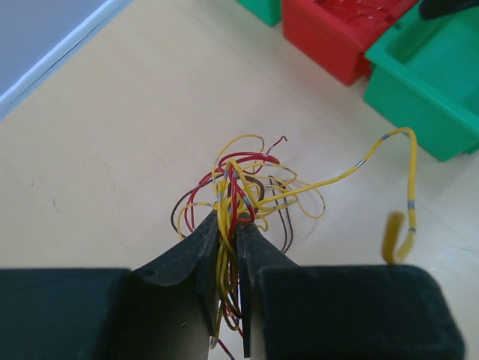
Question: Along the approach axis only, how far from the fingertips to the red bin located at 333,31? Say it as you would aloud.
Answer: eighteen centimetres

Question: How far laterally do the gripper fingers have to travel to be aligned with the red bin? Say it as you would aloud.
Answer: right nine centimetres

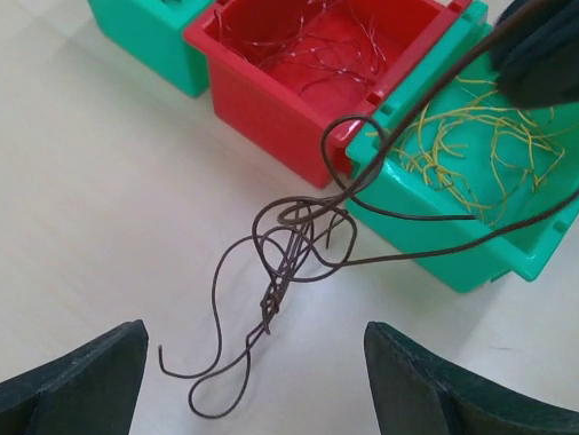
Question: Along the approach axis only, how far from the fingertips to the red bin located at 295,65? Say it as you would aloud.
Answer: twenty-six centimetres

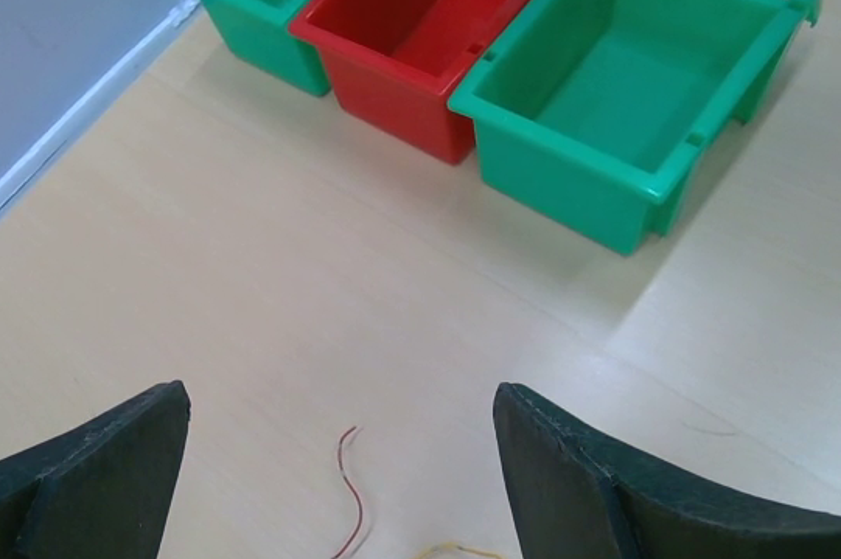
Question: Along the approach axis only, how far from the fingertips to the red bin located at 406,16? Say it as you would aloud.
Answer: thirty-six centimetres

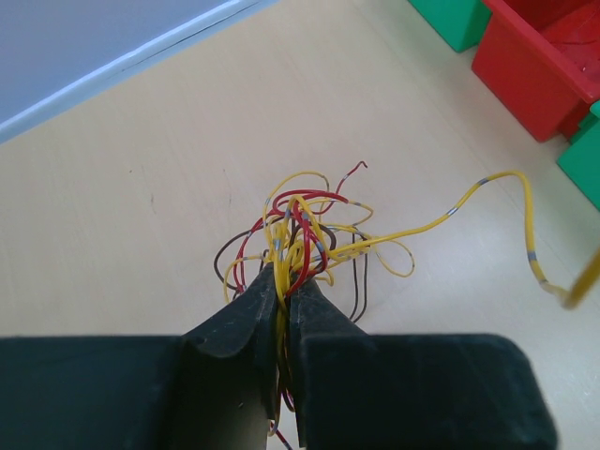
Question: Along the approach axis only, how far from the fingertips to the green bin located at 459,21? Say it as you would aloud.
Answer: twenty-eight centimetres

